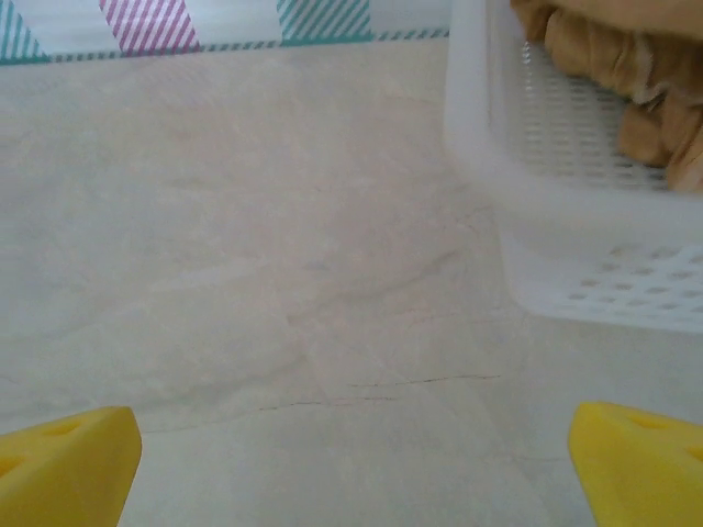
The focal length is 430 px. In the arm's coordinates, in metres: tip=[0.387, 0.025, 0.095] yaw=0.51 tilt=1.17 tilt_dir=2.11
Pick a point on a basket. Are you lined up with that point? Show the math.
Basket: pixel (571, 253)
Going straight down, the gripper lands at: (372, 511)
Error right in the picture ≈ 0.076 m
Error up in the picture ≈ 0.065 m
Picture right, in the arm's axes = (cos(yaw), sin(yaw)) = (cos(0.51), sin(0.51)) = (0.873, 0.488)
Picture up, in the arm's axes = (-sin(yaw), cos(yaw)) = (-0.488, 0.873)
Move = error right * picture right + error up * picture up = 0.076 * (0.873, 0.488) + 0.065 * (-0.488, 0.873) = (0.035, 0.094) m
Goal = tip + move = (0.387, 0.025) + (0.035, 0.094) = (0.422, 0.119) m
Distance to move = sqrt(0.035^2 + 0.094^2) = 0.100 m
Lined up (within 0.02 m)? 0.100 >= 0.02, so no
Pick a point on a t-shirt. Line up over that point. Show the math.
T-shirt: pixel (615, 66)
Going straight down, the gripper lands at: (372, 511)
Error right in the picture ≈ 0.159 m
Error up in the picture ≈ 0.225 m
Picture right, in the arm's axes = (cos(yaw), sin(yaw)) = (cos(0.51), sin(0.51)) = (0.873, 0.488)
Picture up, in the arm's axes = (-sin(yaw), cos(yaw)) = (-0.488, 0.873)
Move = error right * picture right + error up * picture up = 0.159 * (0.873, 0.488) + 0.225 * (-0.488, 0.873) = (0.029, 0.274) m
Goal = tip + move = (0.387, 0.025) + (0.029, 0.274) = (0.416, 0.299) m
Distance to move = sqrt(0.029^2 + 0.274^2) = 0.276 m
Already lined up (within 0.02 m)? 0.276 >= 0.02, so no
